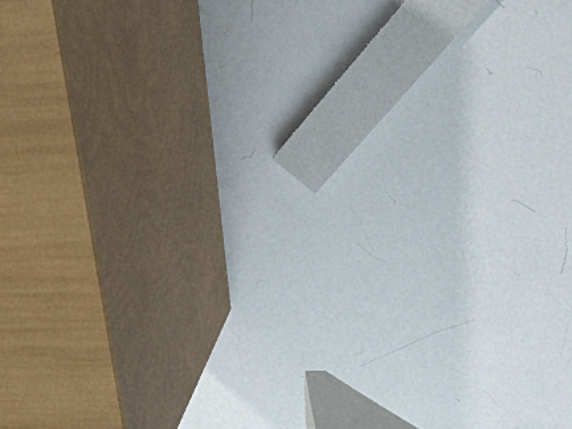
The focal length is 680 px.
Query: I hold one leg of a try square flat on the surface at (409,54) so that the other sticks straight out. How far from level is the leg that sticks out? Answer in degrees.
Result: approx. 90 deg
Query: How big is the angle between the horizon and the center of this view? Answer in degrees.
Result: approx. 69 deg
